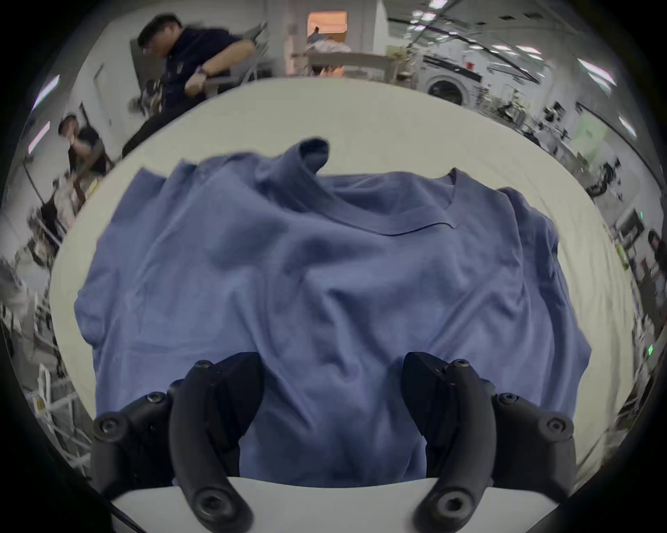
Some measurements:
With the surface at (466, 161) set to zero depth, the surface at (474, 139) sits at 0.066 m.
With the surface at (345, 135) set to zero depth, the surface at (361, 106) sits at 0.090 m.
With the surface at (286, 117) set to zero depth, the surface at (260, 106) sits at 0.059 m.
